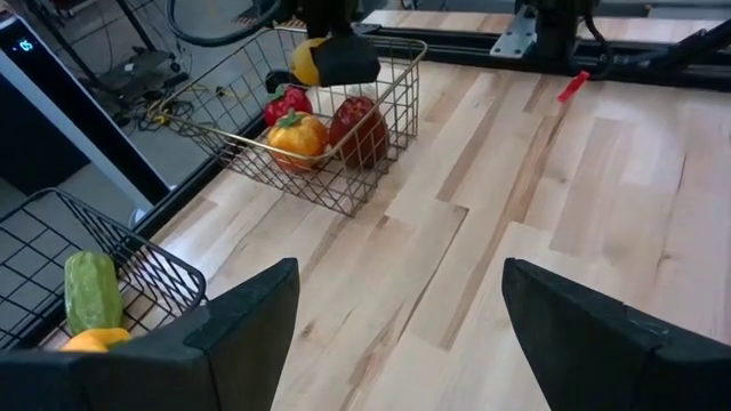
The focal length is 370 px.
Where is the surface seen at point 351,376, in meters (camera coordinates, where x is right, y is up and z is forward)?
(-0.015, -0.145, 0.320)

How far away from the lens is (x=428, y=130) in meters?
0.511

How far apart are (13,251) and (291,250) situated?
2262mm

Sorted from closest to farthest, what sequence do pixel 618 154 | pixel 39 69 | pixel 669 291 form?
pixel 669 291
pixel 618 154
pixel 39 69

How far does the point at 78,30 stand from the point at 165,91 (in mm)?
1250

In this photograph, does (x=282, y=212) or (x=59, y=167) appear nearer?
(x=282, y=212)

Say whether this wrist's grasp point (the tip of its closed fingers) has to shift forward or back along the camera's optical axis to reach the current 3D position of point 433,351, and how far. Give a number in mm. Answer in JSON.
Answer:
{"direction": "forward", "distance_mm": 209}

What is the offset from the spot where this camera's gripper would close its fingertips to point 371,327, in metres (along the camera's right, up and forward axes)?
(-0.007, -0.091, 0.235)

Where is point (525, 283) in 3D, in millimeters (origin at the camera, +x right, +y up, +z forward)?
(39, -19, 93)

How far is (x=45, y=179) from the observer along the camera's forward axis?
7.020 feet

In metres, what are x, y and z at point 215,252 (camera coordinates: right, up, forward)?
(-0.186, -0.053, 0.447)

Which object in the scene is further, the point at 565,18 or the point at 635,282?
the point at 565,18

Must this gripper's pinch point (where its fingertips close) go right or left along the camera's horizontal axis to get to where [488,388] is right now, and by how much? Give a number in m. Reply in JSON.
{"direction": "right", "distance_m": 0.085}

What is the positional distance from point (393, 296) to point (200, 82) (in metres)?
2.932

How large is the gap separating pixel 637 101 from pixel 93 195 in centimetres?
247.3

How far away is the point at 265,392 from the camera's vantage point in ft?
0.269

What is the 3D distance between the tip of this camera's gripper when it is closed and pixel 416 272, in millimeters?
270

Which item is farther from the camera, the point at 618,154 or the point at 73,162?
the point at 73,162

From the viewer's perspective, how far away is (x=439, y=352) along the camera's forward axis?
12.48 inches

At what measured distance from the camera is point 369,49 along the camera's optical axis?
14.53 inches

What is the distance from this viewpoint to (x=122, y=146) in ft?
5.016

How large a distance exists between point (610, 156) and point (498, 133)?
5.10 inches

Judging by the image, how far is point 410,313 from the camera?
1.134ft

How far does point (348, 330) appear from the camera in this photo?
34.7 centimetres

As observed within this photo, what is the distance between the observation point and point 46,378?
35mm

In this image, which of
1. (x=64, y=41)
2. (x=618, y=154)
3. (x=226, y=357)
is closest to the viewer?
(x=226, y=357)
